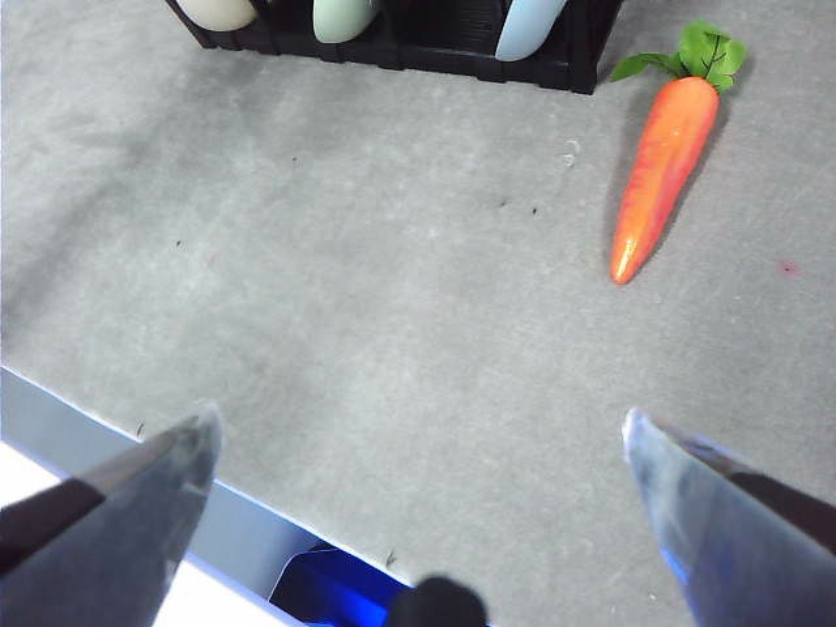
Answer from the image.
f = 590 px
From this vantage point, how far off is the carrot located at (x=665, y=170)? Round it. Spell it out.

thirty-seven centimetres

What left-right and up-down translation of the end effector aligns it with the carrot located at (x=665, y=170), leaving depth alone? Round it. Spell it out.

right fifteen centimetres, up two centimetres

